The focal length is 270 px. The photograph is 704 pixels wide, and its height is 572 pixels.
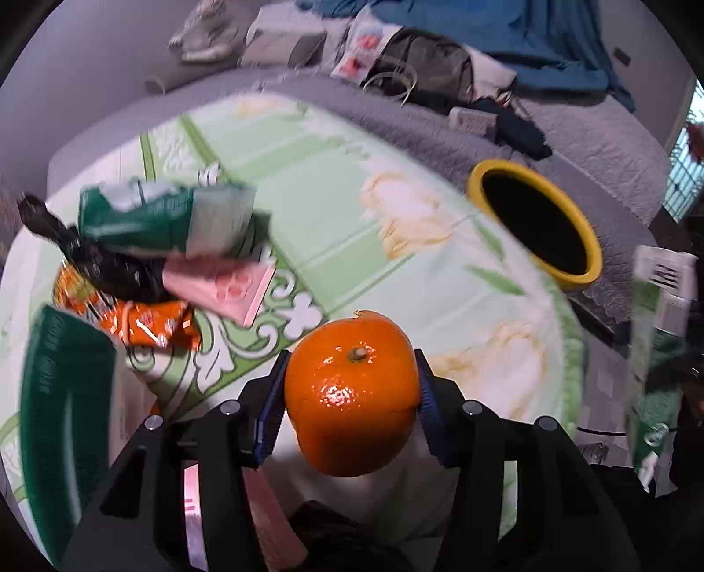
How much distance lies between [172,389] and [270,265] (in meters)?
0.117

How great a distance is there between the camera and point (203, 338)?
0.163m

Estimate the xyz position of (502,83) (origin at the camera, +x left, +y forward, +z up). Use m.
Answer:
(-0.636, 0.769, 0.857)

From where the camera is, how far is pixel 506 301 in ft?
0.628

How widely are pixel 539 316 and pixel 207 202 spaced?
0.261m

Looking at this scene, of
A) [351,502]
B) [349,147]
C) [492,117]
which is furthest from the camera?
[492,117]

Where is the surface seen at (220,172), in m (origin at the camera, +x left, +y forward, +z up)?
(0.150, 0.263, 0.129)

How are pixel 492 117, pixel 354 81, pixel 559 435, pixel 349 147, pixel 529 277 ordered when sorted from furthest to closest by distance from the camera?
pixel 354 81, pixel 492 117, pixel 349 147, pixel 529 277, pixel 559 435

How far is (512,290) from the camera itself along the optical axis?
19.8 centimetres

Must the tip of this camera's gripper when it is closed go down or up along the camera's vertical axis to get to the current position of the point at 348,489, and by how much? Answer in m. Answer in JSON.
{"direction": "down", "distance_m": 0.077}

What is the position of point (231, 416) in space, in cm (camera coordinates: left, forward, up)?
(3.7, 6.9, -3.9)

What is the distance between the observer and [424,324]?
0.585ft

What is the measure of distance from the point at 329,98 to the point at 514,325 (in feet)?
3.049

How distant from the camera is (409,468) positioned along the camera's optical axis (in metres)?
0.127

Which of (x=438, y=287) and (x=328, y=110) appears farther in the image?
(x=328, y=110)

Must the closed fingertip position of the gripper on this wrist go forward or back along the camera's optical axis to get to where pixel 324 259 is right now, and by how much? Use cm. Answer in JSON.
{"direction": "forward", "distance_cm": 7.3}

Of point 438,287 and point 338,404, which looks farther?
point 438,287

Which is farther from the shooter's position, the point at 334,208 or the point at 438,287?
the point at 334,208

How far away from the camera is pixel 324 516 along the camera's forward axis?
103 mm

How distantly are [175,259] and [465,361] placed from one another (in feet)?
0.713

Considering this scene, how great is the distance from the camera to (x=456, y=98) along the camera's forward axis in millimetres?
784

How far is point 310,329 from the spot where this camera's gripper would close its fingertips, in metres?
0.050

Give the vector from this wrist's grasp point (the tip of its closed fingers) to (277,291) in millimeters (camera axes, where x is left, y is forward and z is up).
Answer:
(52, 55, 31)

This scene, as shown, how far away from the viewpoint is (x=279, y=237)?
0.704 ft

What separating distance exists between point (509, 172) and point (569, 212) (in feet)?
0.479

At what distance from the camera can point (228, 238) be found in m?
0.178

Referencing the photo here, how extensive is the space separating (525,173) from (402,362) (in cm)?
50.2
